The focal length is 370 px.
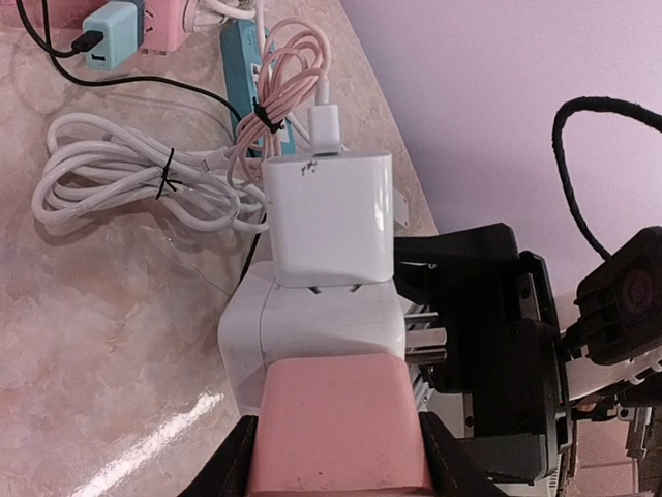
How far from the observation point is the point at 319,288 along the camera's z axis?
0.12 m

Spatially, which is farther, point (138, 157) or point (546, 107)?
point (546, 107)

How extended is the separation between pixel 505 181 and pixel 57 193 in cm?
67.5

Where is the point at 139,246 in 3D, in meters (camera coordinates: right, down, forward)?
(-0.134, -0.002, 0.231)

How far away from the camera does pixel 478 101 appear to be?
0.60 m

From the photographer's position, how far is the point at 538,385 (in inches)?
5.37

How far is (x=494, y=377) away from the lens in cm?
15.7

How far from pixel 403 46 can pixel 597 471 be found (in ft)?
14.66

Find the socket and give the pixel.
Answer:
(310, 326)

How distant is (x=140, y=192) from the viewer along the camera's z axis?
221mm

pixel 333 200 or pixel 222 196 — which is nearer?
pixel 333 200

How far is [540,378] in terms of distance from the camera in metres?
0.14

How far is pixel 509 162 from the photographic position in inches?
24.10

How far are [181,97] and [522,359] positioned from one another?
313mm

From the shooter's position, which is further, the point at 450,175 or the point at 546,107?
the point at 450,175

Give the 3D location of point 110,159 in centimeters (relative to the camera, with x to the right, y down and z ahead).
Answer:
(-14.6, -5.9, 20.6)

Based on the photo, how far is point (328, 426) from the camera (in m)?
0.08

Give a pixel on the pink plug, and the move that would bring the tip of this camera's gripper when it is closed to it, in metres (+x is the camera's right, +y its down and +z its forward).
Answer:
(337, 409), offset (0.000, -0.012, -0.012)
